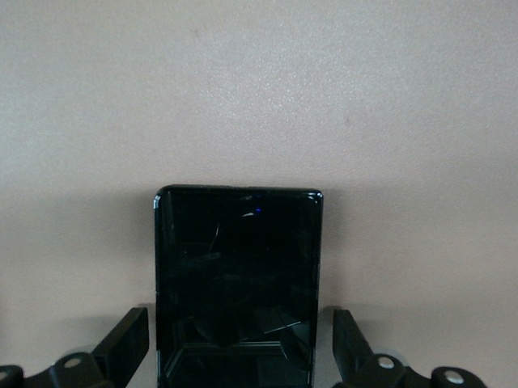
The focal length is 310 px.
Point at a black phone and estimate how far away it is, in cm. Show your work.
Location: (238, 250)
Edge pixels: (156, 286), (317, 286)
Span in pixels = 317 - 156 = 161 px
Real span ≈ 6.9 cm
Distance from the camera = focal length · real span / span in pixels = 310 · 6.9 / 161 = 13.3 cm
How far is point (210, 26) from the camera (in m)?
0.128
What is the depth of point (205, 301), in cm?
13.5
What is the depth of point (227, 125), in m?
0.134
